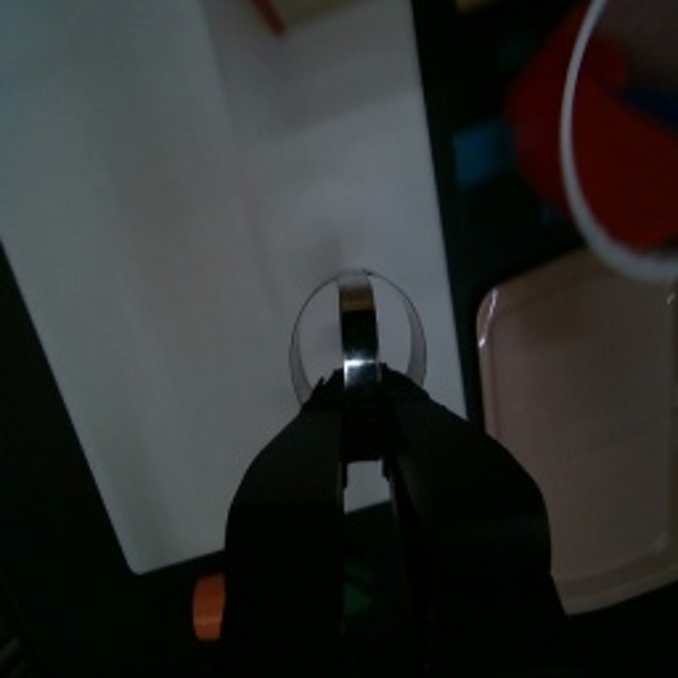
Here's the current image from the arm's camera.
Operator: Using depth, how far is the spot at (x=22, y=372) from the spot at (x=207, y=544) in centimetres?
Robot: roughly 13 cm
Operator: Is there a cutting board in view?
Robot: yes
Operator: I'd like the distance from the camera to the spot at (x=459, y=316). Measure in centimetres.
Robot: roughly 22 cm
